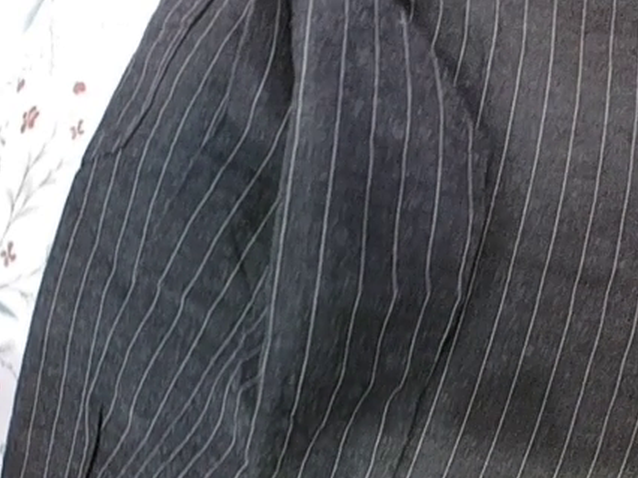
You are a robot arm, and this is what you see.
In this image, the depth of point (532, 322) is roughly 15.5 centimetres.
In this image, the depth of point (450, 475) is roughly 15.1 centimetres.
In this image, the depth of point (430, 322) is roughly 16.1 centimetres.
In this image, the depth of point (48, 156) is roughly 24.0 centimetres.
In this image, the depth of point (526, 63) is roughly 16.6 centimetres.
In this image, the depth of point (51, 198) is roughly 23.2 centimetres.
